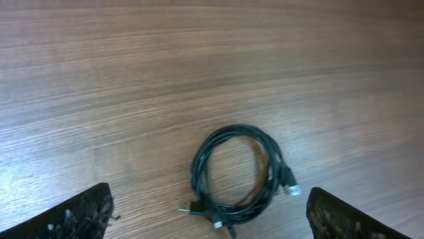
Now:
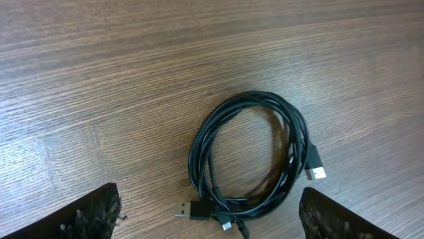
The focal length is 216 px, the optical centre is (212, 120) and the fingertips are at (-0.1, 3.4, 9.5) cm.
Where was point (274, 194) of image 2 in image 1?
[257, 204]
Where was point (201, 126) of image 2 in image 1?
[199, 148]
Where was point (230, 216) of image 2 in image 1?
[221, 217]
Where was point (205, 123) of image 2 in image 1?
[202, 145]
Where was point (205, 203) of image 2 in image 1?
[201, 204]
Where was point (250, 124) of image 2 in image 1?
[237, 149]
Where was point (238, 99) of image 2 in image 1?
[227, 129]
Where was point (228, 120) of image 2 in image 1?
[219, 144]
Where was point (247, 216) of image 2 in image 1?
[236, 221]
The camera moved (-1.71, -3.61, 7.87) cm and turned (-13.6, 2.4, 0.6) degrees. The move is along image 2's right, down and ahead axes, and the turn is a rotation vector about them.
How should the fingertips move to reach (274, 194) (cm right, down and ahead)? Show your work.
Match in image 1: (257, 204)
Lens distortion: small
With the camera's turn undone = (257, 204) rotated by (13.6, -2.4, -0.6) degrees = (246, 148)
Disparity in y = 148 − 194 = -46 px
Pixels from centre = 148 − 120 = 28 px
Depth = (focal length × move down − pixels from centre × move ahead) / disparity = (216 × (-3.61) − 28 × 7.87) / (-46) = (-779.76 − 220.36) / (-46) = -1000.12 / (-46) = 21.7 cm
Right of the camera ≈ 6.3 cm
Down from the camera ≈ 7.6 cm
From the fingertips = (right, down, depth) − fingertips = (6.3, 7.6, 21.7) − (-0.1, 3.4, 9.5) = (6.4, 4.2, 12.2) cm
Between the fingers? no
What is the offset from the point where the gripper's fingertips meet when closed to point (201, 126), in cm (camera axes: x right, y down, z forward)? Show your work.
Match in image 1: (199, 148)
Lens distortion: small
With the camera's turn undone = (199, 148) rotated by (13.6, -2.4, -0.6) degrees = (190, 97)
Disparity in y = 97 − 126 = -29 px
Pixels from centre = 97 − 120 = -23 px
Depth = (focal length × move down − pixels from centre × move ahead) / disparity = (216 × (-3.61) − (-23) × 7.87) / (-29) = (-779.76 − (-181.01)) / (-29) = -598.75 / (-29) = 20.6 cm
Right of the camera = (x − centre x) × depth / focal length = (201 − 212) × 20.6 / 216 = -1.0 cm
Down from the camera = (y − centre y) × depth / focal length = (126 − 120) × 20.6 / 216 = 0.6 cm
From the fingertips = (right, down, depth) − fingertips = (-1.0, 0.6, 20.6) − (-0.1, 3.4, 9.5) = (-0.9, -2.8, 11.1) cm
Between the fingers? no
